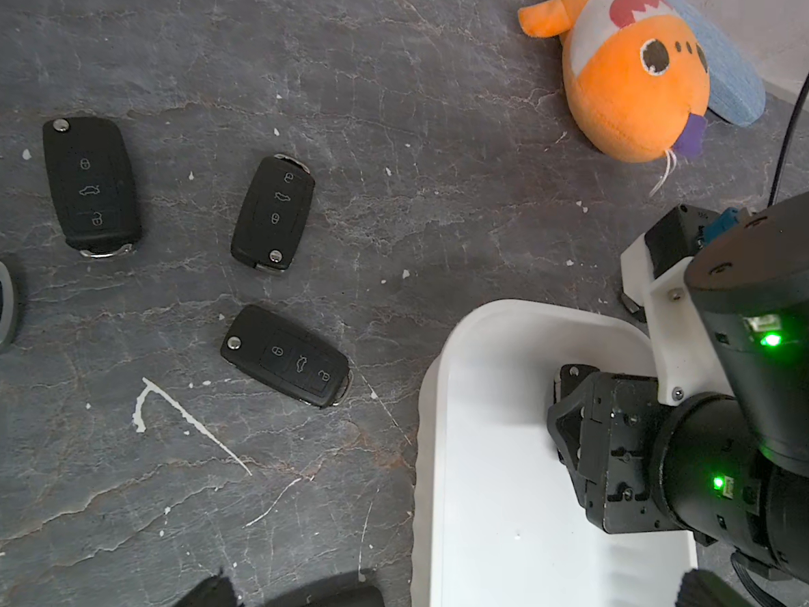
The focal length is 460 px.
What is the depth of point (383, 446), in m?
0.272
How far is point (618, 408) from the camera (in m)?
0.206
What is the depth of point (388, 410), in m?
0.278
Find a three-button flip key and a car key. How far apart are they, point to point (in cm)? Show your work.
Three-button flip key: pixel (87, 163), depth: about 22.8 cm
Car key: pixel (278, 353), depth: about 24.5 cm
Gap across the image: about 12.6 cm
Depth gap = 24.5 - 22.8 = 1.7 cm
Total distance = sqrt(gap across the image^2 + depth gap^2) = sqrt(12.6^2 + 1.7^2) = 12.7 cm
